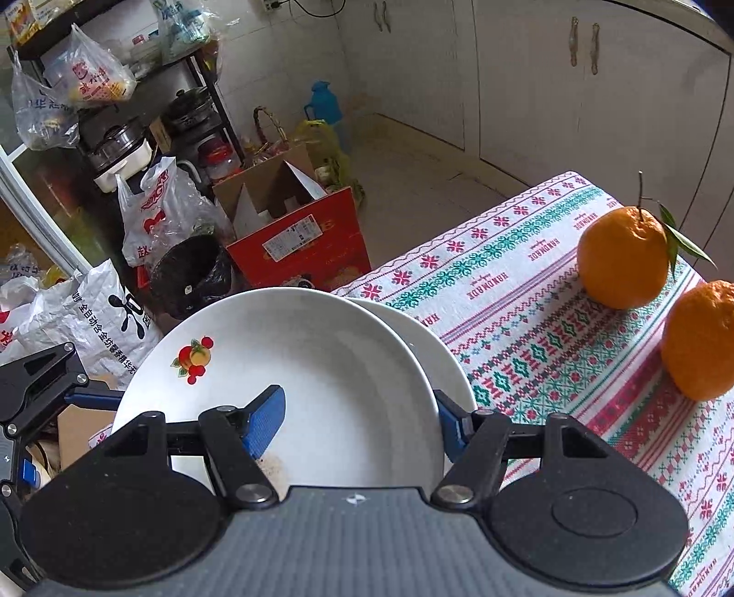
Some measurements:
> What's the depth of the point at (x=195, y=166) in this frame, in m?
It's 1.234 m away.
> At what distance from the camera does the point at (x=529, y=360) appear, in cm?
It's about 21.6 cm away.
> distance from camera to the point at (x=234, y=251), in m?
It's about 0.709 m away.
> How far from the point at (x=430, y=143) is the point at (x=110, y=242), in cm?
About 137.4 cm.
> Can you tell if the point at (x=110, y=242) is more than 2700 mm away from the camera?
nope
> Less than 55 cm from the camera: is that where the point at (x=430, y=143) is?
nope
